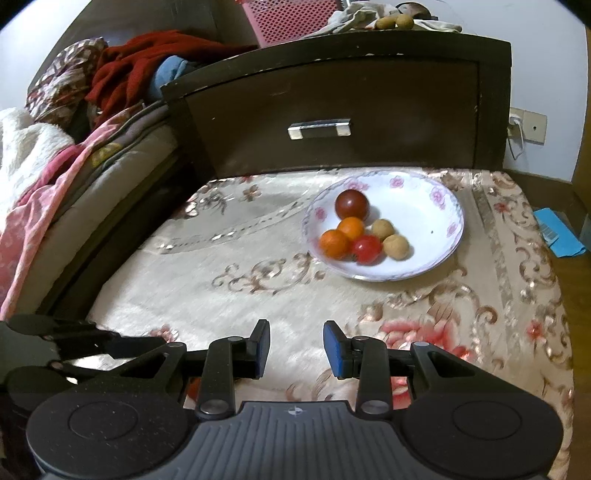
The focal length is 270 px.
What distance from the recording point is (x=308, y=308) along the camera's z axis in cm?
26.3

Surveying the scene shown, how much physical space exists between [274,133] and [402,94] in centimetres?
19.7

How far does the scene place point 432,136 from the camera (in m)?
0.31

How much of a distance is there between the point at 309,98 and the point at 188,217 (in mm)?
270

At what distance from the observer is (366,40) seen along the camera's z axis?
0.785ft

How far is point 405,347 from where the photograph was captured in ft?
0.68

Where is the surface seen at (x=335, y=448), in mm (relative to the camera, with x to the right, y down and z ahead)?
(8, 37, 44)

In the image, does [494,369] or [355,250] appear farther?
[355,250]

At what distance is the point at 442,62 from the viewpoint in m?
0.23

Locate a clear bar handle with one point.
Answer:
(319, 123)

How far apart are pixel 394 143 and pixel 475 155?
119 millimetres

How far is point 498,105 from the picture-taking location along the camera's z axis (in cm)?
23.2

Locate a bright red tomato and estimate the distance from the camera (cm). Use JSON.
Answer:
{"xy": [366, 248], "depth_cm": 25.6}

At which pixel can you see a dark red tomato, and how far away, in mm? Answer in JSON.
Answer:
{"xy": [352, 204], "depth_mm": 291}

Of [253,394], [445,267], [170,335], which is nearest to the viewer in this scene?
[253,394]

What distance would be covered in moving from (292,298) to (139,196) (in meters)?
0.33

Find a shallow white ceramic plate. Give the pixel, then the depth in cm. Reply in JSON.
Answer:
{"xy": [425, 199], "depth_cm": 29.6}

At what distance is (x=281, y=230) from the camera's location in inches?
13.94

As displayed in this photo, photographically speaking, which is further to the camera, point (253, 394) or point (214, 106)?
point (214, 106)

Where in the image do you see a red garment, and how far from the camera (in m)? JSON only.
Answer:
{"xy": [148, 67], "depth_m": 0.364}

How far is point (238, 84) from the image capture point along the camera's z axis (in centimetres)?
33.4

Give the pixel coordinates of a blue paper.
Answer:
(562, 236)

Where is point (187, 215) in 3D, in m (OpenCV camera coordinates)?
(-0.187, -0.076, 0.434)
